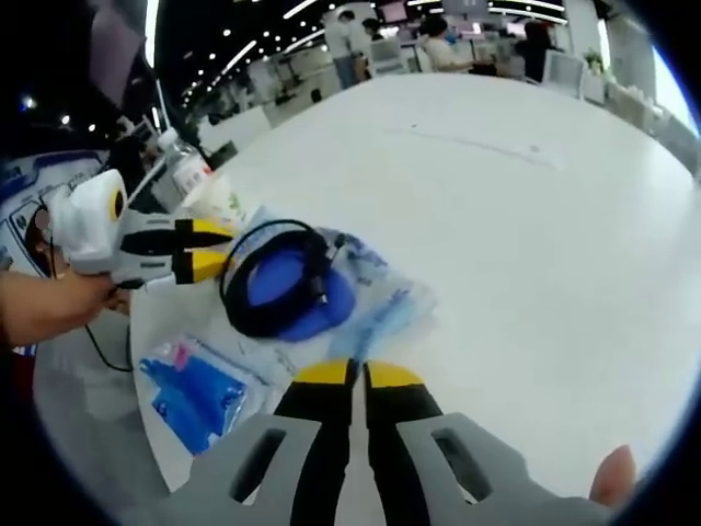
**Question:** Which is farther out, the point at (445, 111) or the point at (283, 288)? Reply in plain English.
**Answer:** The point at (445, 111), I'd say.

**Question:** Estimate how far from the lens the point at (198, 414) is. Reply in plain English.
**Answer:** Somewhere near 4.7 in.

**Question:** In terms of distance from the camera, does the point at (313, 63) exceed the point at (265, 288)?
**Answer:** Yes.

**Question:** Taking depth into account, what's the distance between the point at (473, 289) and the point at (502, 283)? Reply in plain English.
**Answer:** Approximately 0.9 in.

